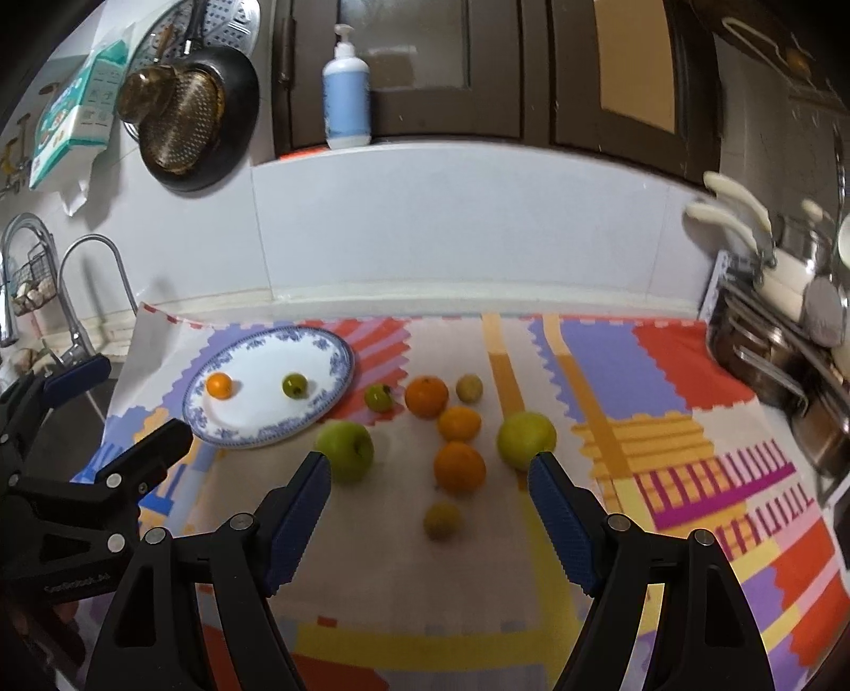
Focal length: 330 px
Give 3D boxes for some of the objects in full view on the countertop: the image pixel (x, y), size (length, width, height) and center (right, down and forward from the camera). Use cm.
1. green apple: [522, 435]; [4.6, 3.1, 4.5]; [8.0, 8.1, 24.4] cm

